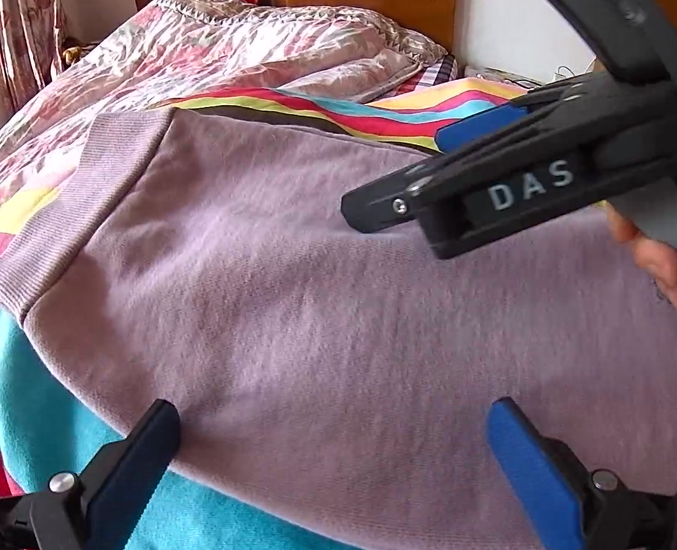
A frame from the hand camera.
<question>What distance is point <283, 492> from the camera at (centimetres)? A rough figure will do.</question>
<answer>Somewhere near 10 centimetres.</answer>
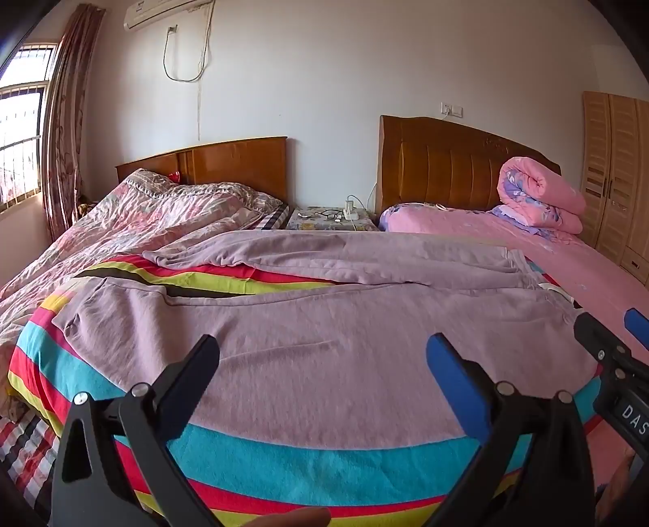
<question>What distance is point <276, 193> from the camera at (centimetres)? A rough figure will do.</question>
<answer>Somewhere near 168 centimetres.</answer>
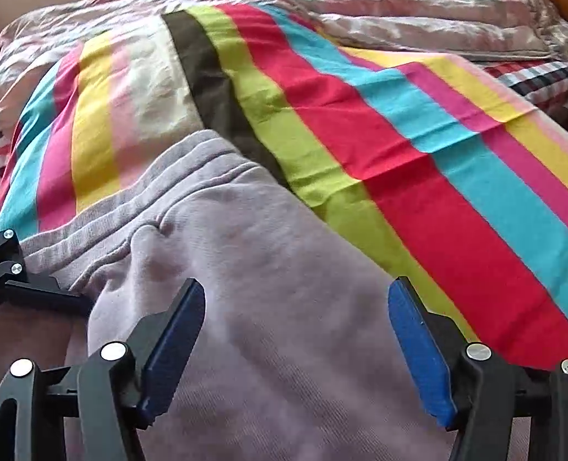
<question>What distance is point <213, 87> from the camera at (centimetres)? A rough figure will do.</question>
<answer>Somewhere near 30 centimetres.</answer>
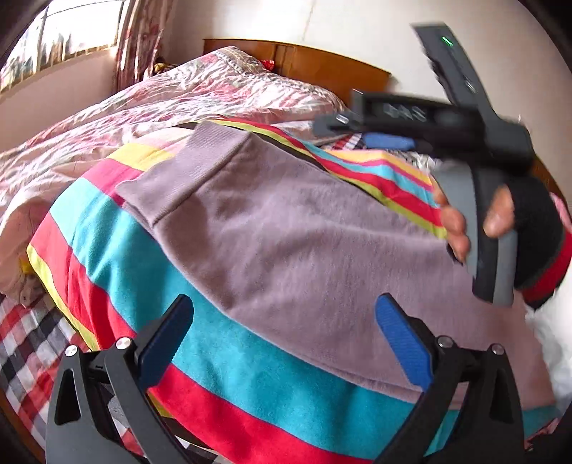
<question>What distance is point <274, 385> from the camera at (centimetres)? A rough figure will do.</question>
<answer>Somewhere near 11 centimetres.</answer>
